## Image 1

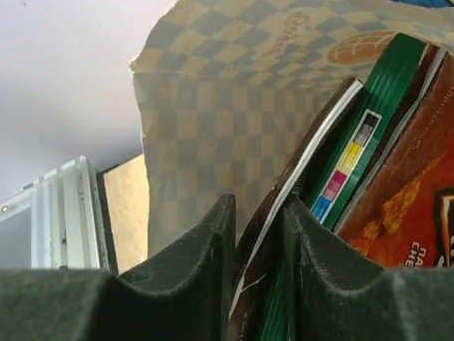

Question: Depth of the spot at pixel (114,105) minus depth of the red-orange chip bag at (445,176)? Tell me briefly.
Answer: My estimate is 30.4 cm.

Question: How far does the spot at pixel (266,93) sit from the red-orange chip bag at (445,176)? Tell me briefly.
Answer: approx 13.7 cm

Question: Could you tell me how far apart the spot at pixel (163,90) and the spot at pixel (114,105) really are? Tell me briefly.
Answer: About 42.1 cm apart.

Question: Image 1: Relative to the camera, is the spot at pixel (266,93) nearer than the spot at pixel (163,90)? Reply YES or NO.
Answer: NO

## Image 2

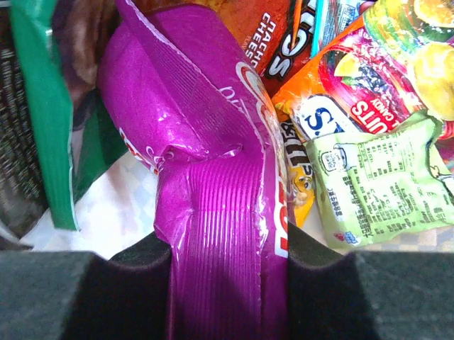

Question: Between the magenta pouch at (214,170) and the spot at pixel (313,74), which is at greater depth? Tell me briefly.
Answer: Probably the spot at pixel (313,74).

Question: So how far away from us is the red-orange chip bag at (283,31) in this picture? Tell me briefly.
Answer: Roughly 19.6 cm from the viewpoint.

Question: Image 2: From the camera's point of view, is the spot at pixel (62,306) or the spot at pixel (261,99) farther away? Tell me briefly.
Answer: The spot at pixel (261,99) is farther.

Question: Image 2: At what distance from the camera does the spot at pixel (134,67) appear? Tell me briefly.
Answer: About 10.5 cm.

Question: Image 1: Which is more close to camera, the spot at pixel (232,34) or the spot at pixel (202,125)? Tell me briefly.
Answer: It looks like the spot at pixel (232,34) is nearer.

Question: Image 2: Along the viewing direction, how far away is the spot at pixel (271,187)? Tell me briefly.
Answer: Somewhere near 8.2 cm.

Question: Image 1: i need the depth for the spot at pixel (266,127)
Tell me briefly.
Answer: Maybe 19.3 cm.

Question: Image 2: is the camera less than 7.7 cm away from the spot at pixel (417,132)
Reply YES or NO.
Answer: NO

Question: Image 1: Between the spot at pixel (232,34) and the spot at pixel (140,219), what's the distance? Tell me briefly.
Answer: 38.8 cm or so.

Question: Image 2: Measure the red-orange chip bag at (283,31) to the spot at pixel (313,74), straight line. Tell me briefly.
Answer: Looks like 3.6 cm.

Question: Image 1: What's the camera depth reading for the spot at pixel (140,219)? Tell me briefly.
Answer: It's 49.8 cm away.

